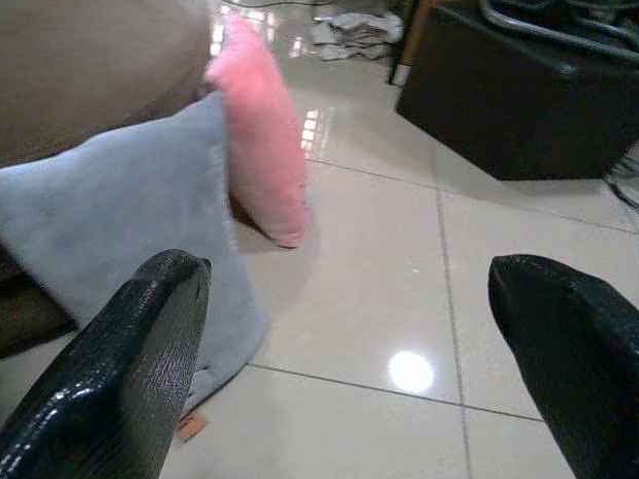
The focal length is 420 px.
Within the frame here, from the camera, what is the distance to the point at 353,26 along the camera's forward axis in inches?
53.45

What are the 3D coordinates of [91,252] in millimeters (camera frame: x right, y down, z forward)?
(-212, 12, 392)

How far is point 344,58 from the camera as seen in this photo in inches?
54.52

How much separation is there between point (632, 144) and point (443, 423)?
900 millimetres

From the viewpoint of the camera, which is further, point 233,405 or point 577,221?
point 577,221

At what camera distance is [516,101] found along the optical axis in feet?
3.07

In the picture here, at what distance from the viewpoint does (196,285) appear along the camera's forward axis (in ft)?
0.30

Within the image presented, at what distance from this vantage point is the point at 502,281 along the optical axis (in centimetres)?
9.7

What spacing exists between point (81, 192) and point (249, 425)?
1.288 feet

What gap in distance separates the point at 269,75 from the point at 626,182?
1057mm

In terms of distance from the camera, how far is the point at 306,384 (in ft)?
2.13

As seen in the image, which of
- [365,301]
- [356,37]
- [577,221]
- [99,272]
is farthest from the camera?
[356,37]

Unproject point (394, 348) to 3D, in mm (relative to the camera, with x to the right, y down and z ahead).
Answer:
(128, 185, 718)

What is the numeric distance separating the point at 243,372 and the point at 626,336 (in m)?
0.63

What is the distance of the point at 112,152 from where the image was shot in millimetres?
392

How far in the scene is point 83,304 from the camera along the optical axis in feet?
1.34

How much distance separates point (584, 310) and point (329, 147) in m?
1.00

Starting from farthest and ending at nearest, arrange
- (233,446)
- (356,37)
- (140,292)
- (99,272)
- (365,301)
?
(356,37), (365,301), (233,446), (99,272), (140,292)

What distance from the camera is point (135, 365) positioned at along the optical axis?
63 mm

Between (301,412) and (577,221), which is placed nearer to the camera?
(301,412)

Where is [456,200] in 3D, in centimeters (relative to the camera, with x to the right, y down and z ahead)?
(32.1, -9.1, 98.2)

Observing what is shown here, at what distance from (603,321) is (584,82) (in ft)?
3.30

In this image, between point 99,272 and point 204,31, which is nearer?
point 99,272
